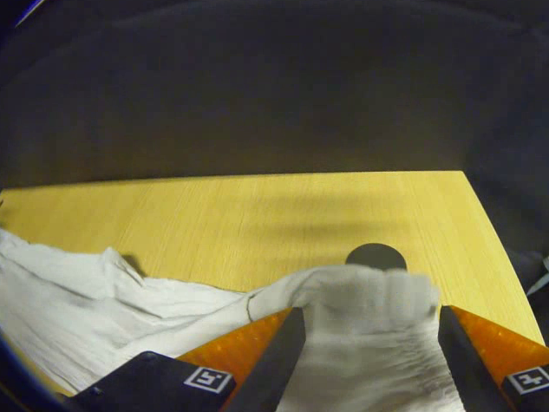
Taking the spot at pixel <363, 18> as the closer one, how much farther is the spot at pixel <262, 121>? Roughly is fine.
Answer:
107mm
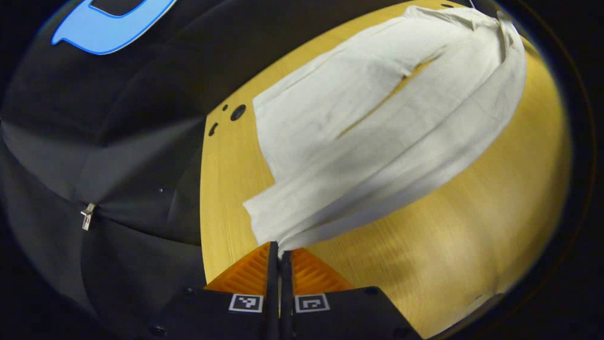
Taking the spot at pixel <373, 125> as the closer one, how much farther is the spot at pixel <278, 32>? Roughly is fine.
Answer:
138mm
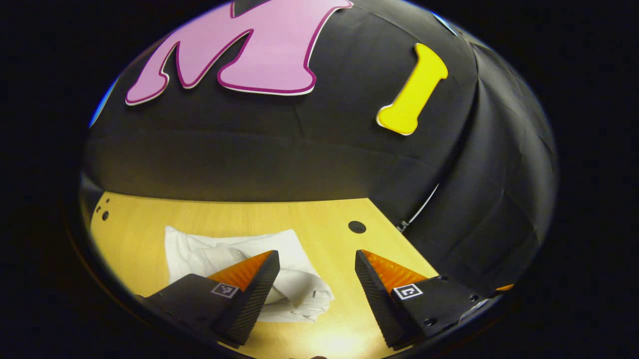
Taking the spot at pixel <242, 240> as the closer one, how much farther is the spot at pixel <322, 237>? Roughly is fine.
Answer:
103mm
